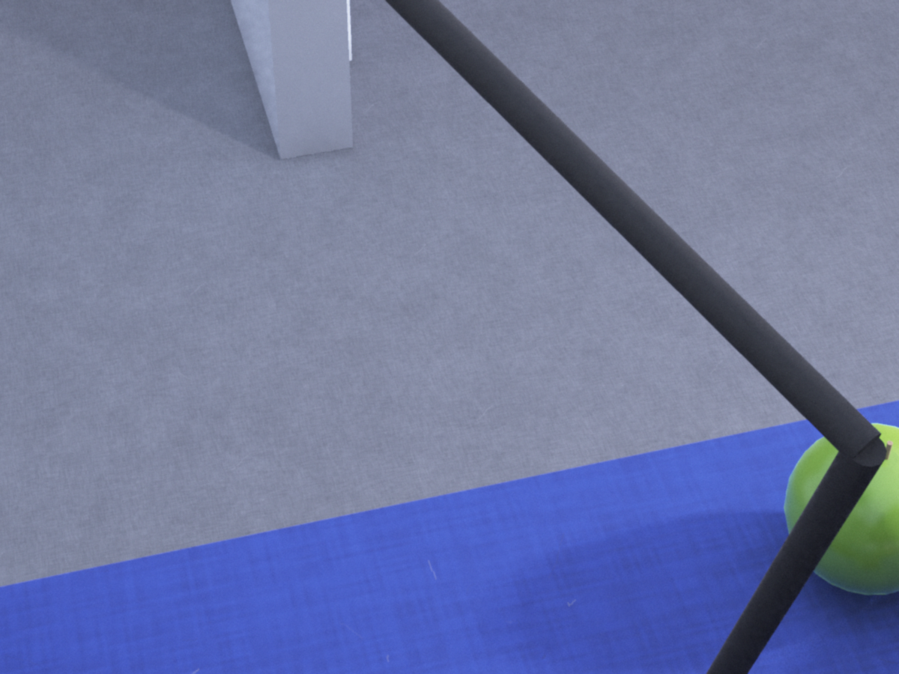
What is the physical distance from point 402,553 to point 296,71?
1561mm

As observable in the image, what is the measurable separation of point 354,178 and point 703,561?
5.304 feet

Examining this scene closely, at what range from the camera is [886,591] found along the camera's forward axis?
0.82 metres

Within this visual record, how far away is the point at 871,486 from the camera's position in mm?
804

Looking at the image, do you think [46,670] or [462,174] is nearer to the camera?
[46,670]

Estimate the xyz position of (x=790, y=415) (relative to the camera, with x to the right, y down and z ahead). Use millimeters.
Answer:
(399, 91, 2148)

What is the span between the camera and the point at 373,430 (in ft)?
6.98

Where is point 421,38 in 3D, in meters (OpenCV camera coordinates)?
(-0.040, -0.428, 2.638)

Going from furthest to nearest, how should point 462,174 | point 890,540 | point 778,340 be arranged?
point 462,174
point 890,540
point 778,340

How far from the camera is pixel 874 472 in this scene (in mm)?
513

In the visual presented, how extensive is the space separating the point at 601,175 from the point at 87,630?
402 mm

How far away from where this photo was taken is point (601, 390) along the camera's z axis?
2.17 meters

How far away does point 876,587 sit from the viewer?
819 millimetres

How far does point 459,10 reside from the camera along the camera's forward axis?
2.69 m

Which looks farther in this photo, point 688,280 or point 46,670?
point 46,670

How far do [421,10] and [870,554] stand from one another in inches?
14.34

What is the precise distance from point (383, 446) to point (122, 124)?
680 mm

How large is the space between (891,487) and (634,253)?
5.056 ft

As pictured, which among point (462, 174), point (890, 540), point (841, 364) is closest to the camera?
point (890, 540)

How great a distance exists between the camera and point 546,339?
2.23 m

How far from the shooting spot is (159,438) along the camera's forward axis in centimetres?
211.7

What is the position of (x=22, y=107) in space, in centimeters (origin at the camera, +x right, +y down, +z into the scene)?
(-58.6, -31.5, 252.6)
